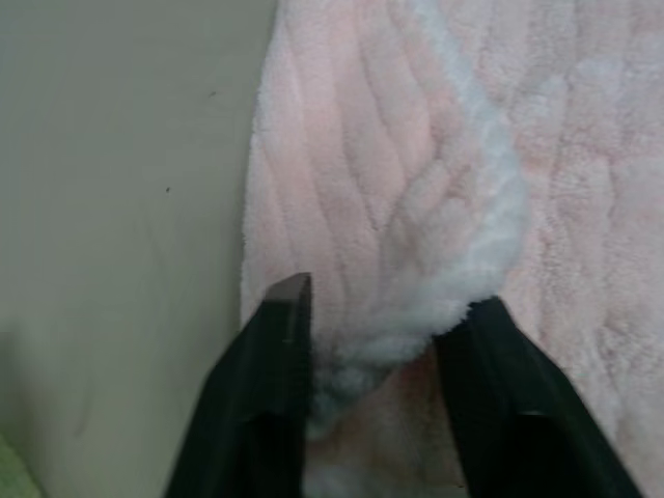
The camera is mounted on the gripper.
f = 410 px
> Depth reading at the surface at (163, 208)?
14.7 cm.
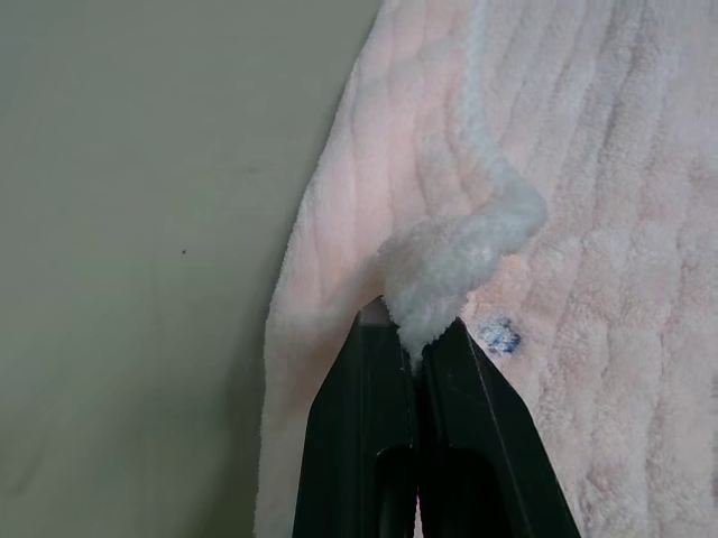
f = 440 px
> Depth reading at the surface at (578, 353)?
10.7 cm.
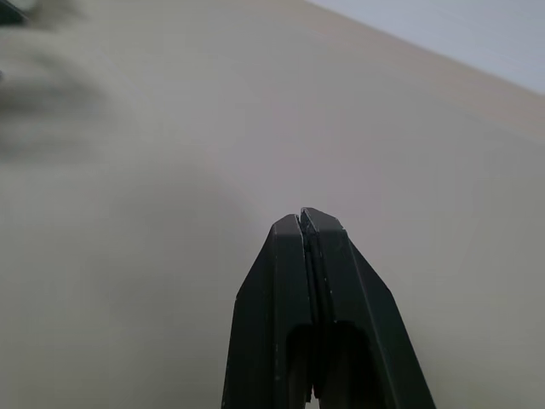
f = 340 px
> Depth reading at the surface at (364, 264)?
6.9 cm.
